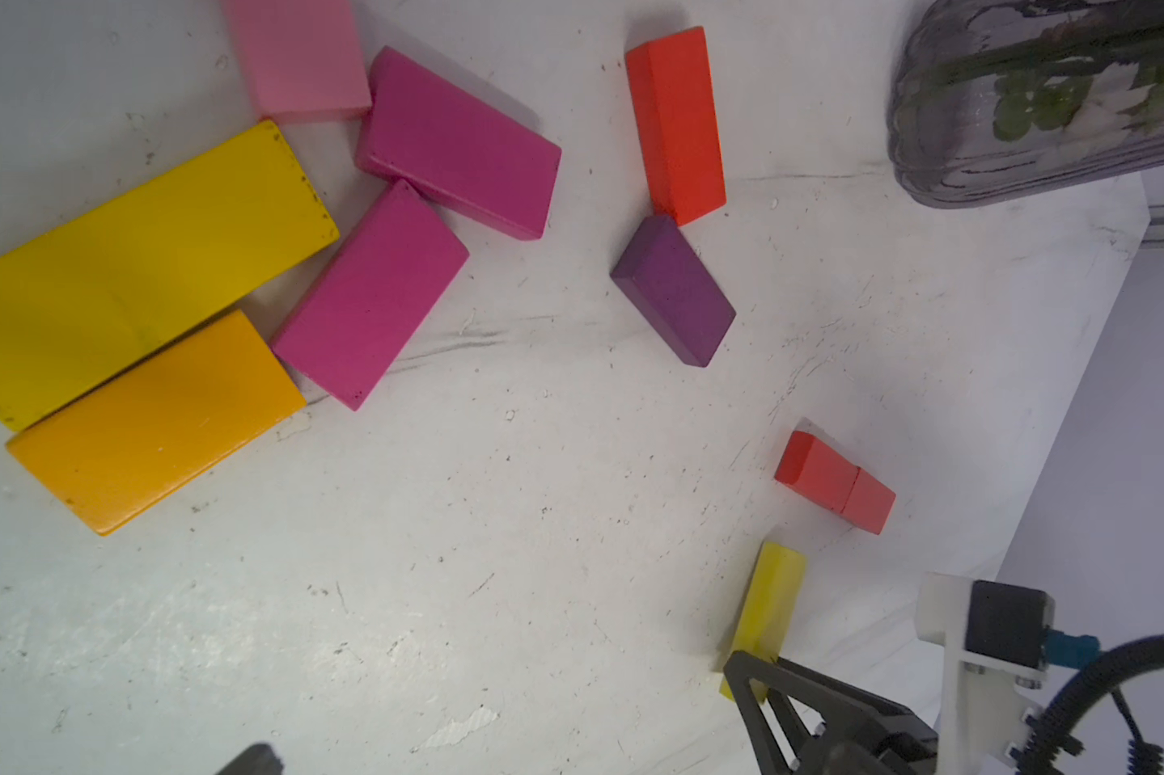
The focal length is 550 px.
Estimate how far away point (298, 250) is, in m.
0.15
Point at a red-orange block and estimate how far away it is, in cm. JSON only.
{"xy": [678, 123], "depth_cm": 20.3}
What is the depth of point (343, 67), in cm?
14.1
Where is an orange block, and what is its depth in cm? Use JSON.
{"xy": [155, 419], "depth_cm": 13.9}
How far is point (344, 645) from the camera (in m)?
0.20
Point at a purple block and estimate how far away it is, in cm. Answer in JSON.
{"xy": [672, 288], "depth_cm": 22.1}
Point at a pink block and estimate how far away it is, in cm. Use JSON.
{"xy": [299, 48], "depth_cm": 13.6}
